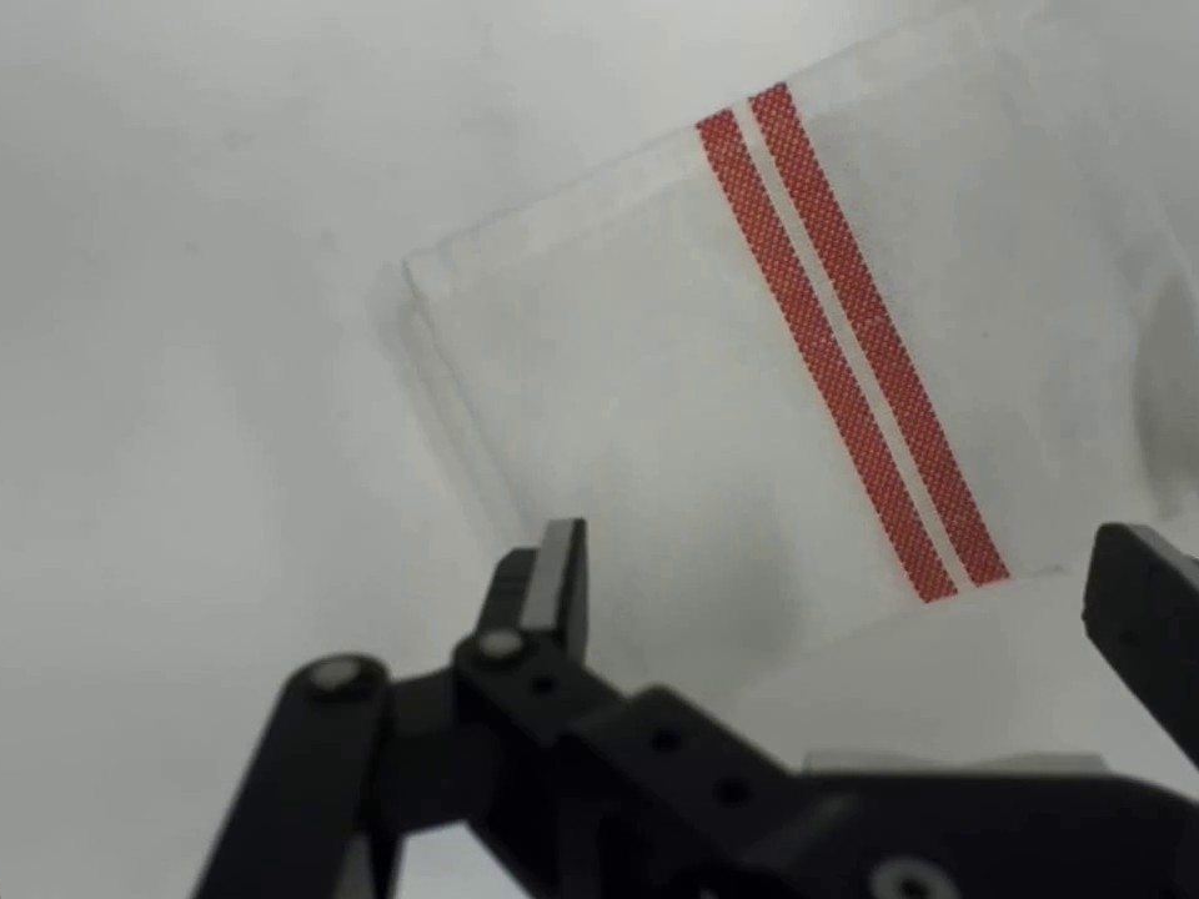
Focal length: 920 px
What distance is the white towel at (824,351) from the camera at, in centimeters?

25.1 cm

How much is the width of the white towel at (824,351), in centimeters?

14.7 cm

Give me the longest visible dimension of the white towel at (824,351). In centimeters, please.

21.2 cm

